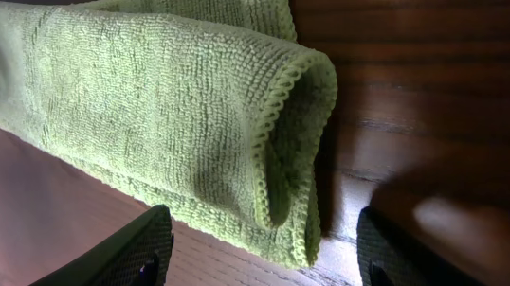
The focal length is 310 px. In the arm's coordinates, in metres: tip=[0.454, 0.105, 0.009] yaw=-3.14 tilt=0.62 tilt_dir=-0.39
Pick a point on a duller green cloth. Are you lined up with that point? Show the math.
Duller green cloth: at (161, 85)
Where the gripper would land if lowered straight down: (271, 222)
Gap right in the image ~ -0.037 m
Gap up in the image ~ 0.043 m
Image right, in the arm's axes = (cos(yaw), sin(yaw)) = (cos(-3.14), sin(-3.14)) = (-1.000, -0.002)
Image up, in the arm's axes = (-sin(yaw), cos(yaw)) = (0.002, -1.000)
Move = gap right * image right + gap up * image up = -0.037 * (-1.000, -0.002) + 0.043 * (0.002, -1.000) = (0.037, -0.043) m
New position = tip + move = (0.454, 0.105) + (0.037, -0.043) = (0.491, 0.062) m
Distance to move = sqrt(0.037**2 + (-0.043)**2) = 0.057 m
Lined up (within 0.02 m)? 0.057 >= 0.02, so no
